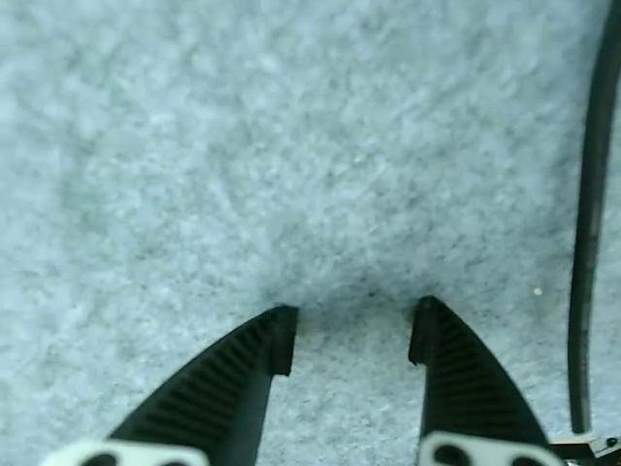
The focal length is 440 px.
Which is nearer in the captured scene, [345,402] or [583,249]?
[583,249]

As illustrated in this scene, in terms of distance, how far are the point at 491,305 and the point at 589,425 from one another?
0.125 ft

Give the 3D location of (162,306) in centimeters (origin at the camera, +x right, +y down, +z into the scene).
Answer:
(-3.8, 1.8, 10.6)

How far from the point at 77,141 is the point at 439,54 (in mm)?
64

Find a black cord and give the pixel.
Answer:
(586, 224)

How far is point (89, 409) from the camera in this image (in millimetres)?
132

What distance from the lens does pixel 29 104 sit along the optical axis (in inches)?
2.80

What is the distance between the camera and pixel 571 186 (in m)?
0.097

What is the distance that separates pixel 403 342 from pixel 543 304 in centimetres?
4.1

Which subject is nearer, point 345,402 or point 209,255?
point 209,255

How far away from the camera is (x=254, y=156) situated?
0.082 meters

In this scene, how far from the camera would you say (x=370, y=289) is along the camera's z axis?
111mm

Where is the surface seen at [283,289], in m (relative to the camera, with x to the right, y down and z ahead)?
(-0.009, 0.014, 0.108)

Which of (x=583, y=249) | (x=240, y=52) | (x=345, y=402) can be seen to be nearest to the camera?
(x=240, y=52)

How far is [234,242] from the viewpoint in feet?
0.313

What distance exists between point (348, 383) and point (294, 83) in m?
0.100

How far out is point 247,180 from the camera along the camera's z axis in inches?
3.37

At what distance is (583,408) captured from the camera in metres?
0.112
